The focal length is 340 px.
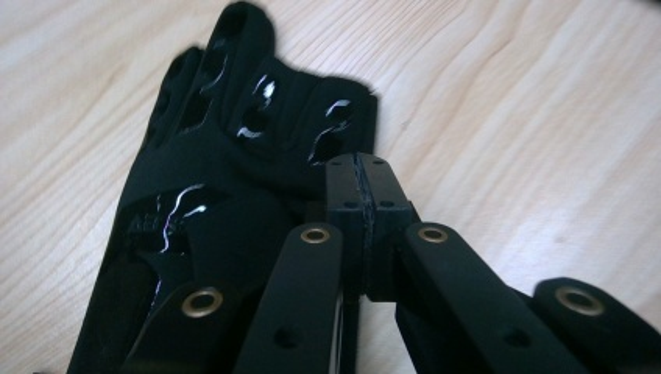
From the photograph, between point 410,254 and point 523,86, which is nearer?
point 410,254

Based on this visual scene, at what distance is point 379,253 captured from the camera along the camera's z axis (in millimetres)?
84

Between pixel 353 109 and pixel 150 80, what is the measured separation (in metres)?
0.10

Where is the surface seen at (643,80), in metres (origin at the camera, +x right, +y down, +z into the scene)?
(0.142, -0.049, 0.153)

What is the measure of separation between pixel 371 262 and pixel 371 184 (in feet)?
0.07

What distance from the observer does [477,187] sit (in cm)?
13.8

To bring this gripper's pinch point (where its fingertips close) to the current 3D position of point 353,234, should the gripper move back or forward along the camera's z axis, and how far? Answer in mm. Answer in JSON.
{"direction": "back", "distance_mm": 28}

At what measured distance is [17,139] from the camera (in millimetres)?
151

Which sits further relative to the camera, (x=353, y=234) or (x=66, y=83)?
(x=66, y=83)

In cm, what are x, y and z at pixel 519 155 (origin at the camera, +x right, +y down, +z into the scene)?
(8.0, -1.4, 14.2)

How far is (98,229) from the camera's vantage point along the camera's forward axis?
0.445 ft

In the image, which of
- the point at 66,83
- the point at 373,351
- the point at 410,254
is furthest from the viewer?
the point at 66,83

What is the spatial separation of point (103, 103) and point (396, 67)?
138 mm

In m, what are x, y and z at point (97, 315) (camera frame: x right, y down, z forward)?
(-0.072, 0.039, 0.103)

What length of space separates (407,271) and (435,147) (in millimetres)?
83

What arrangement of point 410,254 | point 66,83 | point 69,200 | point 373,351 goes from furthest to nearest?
point 66,83
point 69,200
point 373,351
point 410,254

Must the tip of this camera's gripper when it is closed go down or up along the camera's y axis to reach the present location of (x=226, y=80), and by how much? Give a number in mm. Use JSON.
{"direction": "up", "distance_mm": 45}

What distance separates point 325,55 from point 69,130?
122 millimetres

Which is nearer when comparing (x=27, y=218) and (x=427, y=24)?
(x=27, y=218)

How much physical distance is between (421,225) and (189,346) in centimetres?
5.4

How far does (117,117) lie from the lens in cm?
15.4

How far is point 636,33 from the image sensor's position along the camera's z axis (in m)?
0.16

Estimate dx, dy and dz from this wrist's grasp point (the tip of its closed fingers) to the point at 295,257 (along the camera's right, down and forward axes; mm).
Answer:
(-17, 12, -43)

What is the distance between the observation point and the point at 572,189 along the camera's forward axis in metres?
0.14

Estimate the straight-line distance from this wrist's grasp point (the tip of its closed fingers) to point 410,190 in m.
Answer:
0.04

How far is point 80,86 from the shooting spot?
160 millimetres

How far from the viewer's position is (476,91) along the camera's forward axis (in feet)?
0.50
